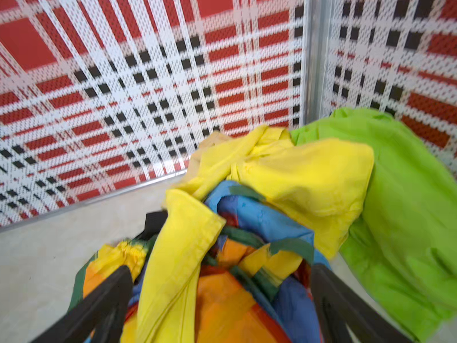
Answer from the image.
Input: Which way should the lime green fabric seen at (413,249) slide to reach the farther side edge of the photo, left or right?
Output: left
Input: Would the lime green fabric seen at (413,249) sit on the right once the photo is rotated through 180 degrees?
Output: no
